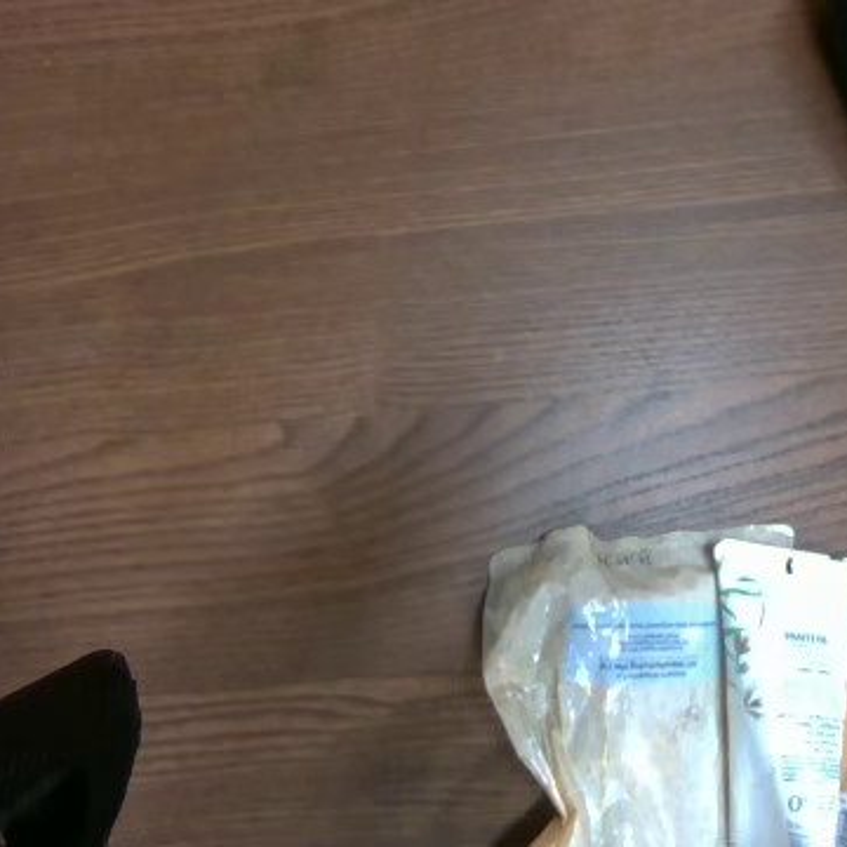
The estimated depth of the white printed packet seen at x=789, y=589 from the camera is 33.7 cm.
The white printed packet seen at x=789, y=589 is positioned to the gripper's right.
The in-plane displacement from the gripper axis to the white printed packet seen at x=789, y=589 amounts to 11.6 cm to the right and 14.1 cm down.
